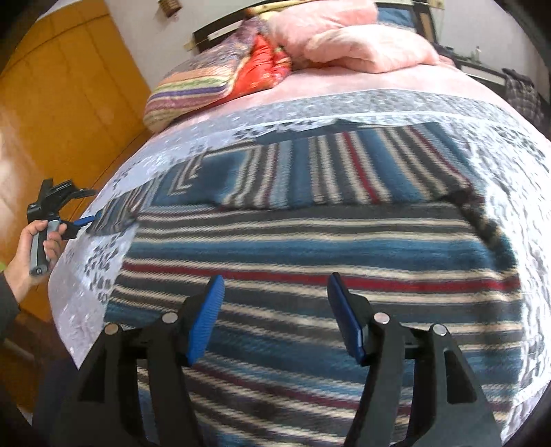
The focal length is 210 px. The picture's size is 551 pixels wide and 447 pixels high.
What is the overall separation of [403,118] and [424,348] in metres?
0.419

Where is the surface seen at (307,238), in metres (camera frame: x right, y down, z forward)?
(0.031, 0.014, 0.217)

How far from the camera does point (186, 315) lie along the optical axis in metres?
0.079

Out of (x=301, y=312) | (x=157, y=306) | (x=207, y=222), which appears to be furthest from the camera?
(x=207, y=222)

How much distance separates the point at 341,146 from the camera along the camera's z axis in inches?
11.15

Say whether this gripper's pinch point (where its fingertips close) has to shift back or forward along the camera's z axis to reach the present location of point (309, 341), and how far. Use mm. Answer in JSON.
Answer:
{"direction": "forward", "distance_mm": 24}

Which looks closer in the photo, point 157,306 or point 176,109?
point 157,306

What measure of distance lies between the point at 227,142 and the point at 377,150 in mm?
339

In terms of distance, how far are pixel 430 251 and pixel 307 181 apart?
169 millimetres

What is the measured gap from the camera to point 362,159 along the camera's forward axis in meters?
0.256

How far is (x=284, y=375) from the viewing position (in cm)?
13.8

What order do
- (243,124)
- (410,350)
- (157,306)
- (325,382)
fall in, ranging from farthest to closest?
(243,124) > (157,306) > (325,382) > (410,350)

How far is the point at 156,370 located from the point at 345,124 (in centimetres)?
39.9

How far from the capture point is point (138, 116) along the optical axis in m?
1.729

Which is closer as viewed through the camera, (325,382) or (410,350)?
(410,350)

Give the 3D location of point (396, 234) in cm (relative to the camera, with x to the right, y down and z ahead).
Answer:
(11.7, 0.9, 18.4)

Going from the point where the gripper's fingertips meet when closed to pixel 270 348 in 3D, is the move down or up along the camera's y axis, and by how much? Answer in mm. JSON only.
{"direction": "down", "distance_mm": 69}

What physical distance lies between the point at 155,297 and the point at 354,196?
0.895 ft

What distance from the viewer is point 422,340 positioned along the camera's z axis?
62mm

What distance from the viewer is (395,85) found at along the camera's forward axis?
44.7 cm

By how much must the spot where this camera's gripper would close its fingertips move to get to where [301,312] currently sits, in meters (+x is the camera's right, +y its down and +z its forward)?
(0.020, 0.039, 0.042)

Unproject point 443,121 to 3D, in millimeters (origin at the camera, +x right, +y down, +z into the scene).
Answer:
(336, -210, 286)

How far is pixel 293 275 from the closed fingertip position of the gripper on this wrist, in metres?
0.070

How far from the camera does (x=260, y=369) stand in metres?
0.147

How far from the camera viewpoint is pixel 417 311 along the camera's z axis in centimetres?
13.5

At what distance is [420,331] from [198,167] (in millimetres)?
417
